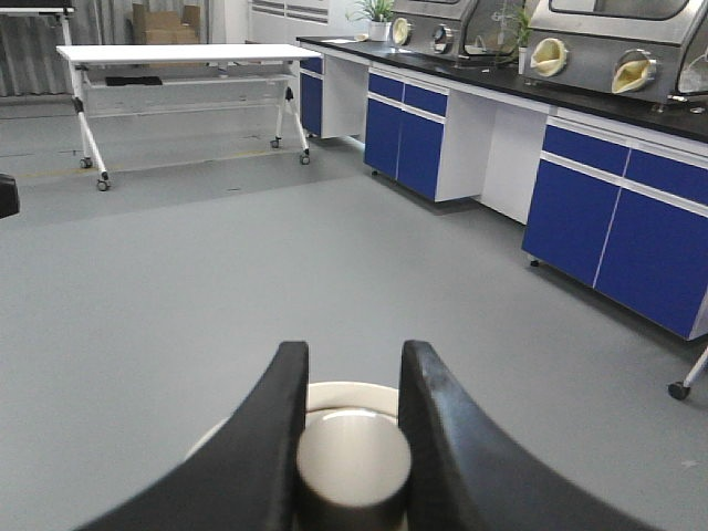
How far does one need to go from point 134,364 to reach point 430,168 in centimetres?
182.8

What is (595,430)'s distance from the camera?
1563 millimetres

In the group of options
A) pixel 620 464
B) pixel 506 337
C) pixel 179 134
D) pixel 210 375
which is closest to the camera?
pixel 620 464

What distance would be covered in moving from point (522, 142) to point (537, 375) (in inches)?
52.14

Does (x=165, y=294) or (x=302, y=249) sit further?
(x=302, y=249)

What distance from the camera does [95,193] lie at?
9.898 feet

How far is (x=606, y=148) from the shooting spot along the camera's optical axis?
1.97 metres

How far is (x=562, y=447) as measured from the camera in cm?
150.8

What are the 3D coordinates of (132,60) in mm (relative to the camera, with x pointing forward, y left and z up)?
(2942, 1172, 994)

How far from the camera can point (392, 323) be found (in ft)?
6.57

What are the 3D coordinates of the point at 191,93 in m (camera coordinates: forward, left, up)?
(3.299, 0.960, 0.919)

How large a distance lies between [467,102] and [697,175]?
1.23 m

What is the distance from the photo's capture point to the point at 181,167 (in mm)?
3476

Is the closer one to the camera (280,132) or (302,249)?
(302,249)

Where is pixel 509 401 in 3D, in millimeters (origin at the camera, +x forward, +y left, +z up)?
(1666, -479, -472)

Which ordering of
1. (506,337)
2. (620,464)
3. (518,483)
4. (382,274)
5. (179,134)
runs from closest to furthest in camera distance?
(518,483) → (620,464) → (506,337) → (382,274) → (179,134)

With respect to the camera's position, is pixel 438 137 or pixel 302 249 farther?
pixel 438 137

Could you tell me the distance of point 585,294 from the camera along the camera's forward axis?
2253 mm

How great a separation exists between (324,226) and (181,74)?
4.404 feet

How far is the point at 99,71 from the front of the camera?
3.00 metres

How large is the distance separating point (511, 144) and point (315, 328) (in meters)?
1.48

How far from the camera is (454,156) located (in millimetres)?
2871

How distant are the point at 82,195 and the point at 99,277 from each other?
98.4cm
